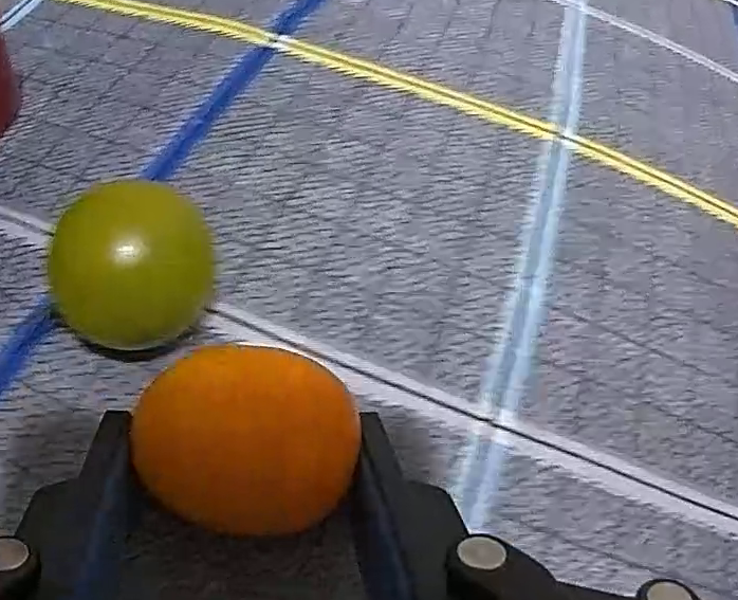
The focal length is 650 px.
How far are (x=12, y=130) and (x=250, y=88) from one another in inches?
3.02

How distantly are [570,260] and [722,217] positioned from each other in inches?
2.84

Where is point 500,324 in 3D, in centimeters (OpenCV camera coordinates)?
(3.3, 0.6, 15.8)

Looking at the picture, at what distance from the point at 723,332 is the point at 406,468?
105mm

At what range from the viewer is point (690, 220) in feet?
0.636

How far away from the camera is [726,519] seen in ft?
0.448

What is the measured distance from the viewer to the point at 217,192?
0.553ft

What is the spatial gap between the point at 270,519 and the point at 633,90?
21.5cm

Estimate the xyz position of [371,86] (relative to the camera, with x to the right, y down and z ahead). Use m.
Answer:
(0.002, -0.070, 0.207)

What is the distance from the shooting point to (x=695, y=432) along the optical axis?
0.149m

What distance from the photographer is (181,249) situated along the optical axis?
122 mm

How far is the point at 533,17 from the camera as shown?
25.4 centimetres

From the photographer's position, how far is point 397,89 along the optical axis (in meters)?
0.207

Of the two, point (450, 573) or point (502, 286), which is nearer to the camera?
point (450, 573)

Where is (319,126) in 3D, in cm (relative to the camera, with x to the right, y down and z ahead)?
(-1.4, -5.2, 19.0)

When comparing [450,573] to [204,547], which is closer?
[450,573]

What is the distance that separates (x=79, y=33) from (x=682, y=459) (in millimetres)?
235

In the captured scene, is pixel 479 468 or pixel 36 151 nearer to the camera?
pixel 479 468

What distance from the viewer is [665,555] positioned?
0.424ft

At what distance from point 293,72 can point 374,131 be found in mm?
37

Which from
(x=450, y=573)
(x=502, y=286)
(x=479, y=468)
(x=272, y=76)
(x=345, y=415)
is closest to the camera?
(x=450, y=573)

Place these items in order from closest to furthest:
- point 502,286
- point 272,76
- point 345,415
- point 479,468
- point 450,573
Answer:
point 450,573 → point 345,415 → point 479,468 → point 502,286 → point 272,76

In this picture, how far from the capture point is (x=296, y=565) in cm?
11.8
